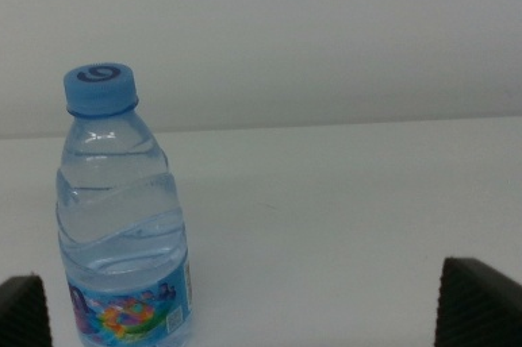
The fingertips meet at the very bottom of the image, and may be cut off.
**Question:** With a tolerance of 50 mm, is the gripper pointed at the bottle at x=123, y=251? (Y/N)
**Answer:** N

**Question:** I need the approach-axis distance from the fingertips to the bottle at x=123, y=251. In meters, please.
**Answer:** around 0.159 m

